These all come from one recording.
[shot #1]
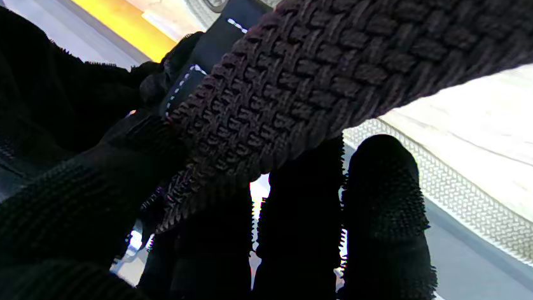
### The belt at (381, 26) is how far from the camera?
Approx. 74 mm

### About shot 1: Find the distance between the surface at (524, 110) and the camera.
Approx. 207 mm

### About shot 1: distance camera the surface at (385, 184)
Approx. 104 mm

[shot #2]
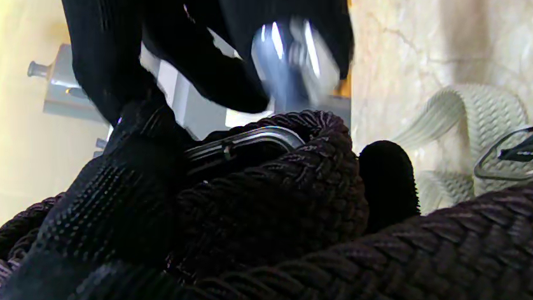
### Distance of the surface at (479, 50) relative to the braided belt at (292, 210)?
Approx. 271 mm

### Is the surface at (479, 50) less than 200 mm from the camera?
No

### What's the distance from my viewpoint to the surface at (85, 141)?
Approx. 401 mm

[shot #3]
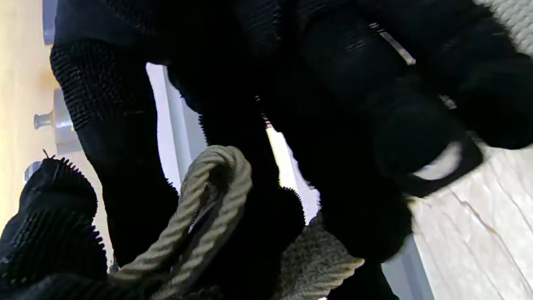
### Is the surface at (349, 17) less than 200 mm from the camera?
Yes

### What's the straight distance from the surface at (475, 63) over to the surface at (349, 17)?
Approx. 35 mm

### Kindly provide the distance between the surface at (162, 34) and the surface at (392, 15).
Approx. 66 mm

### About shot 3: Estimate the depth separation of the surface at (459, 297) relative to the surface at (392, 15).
Approx. 252 mm

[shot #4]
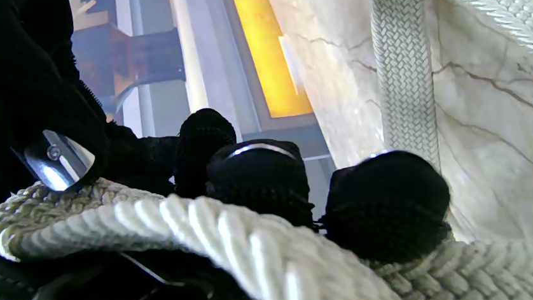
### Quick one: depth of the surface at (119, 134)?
Approx. 176 mm

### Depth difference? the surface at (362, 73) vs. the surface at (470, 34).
Approx. 144 mm

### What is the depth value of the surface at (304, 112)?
Approx. 542 mm

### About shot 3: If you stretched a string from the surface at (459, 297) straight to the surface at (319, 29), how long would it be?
Approx. 345 mm

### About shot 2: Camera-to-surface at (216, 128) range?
Approx. 461 mm

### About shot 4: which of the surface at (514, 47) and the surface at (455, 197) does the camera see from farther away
The surface at (455, 197)

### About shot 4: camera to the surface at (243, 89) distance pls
Approx. 542 mm

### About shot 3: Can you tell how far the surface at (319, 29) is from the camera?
Approx. 110 mm

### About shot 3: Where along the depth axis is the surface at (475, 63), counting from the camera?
Approx. 95 mm

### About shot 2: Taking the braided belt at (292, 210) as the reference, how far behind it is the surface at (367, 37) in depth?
Approx. 426 mm

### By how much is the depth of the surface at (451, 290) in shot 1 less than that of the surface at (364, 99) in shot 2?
91 mm

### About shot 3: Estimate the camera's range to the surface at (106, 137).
Approx. 88 mm

